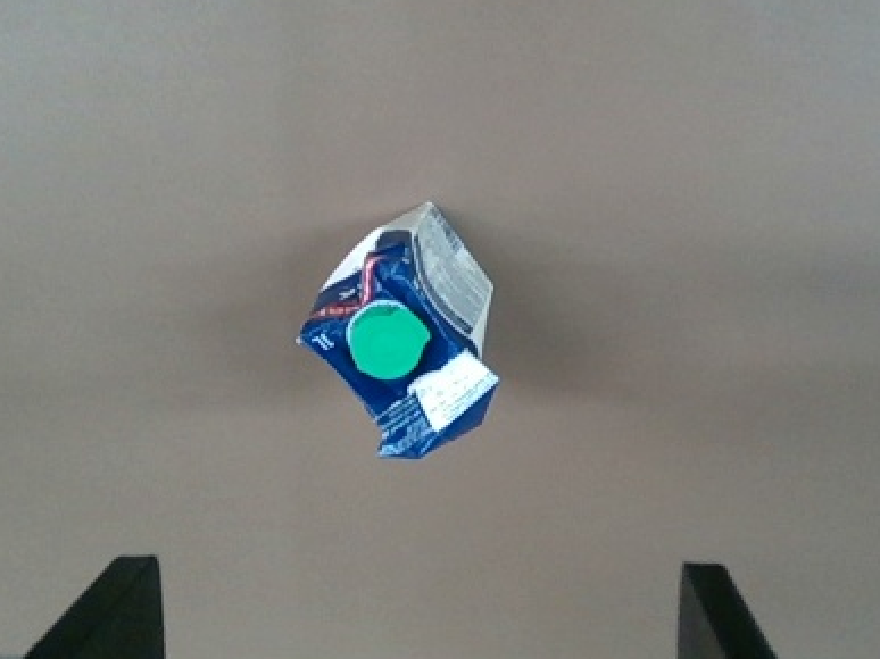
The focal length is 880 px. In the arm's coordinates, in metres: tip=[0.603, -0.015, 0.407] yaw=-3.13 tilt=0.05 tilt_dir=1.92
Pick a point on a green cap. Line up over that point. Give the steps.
Green cap: at (387, 339)
Going straight down, the gripper lands at: (450, 318)
Offset right in the image ≈ -0.027 m
Offset up in the image ≈ -0.006 m
Image right, in the arm's axes = (cos(yaw), sin(yaw)) = (cos(-3.13), sin(-3.13)) = (-1.000, -0.012)
Image up, in the arm's axes = (-sin(yaw), cos(yaw)) = (0.012, -1.000)
Move = offset right × image right + offset up × image up = -0.027 × (-1.000, -0.012) + (-0.006) × (0.012, -1.000) = (0.027, 0.006) m
Target = tip + move = (0.603, -0.015) + (0.027, 0.006) = (0.630, -0.009) m
Length of the move = √(0.027² + 0.006²) = 0.028 m
Lined up before moving (within 0.02 m)? 0.028 ≥ 0.02, so no
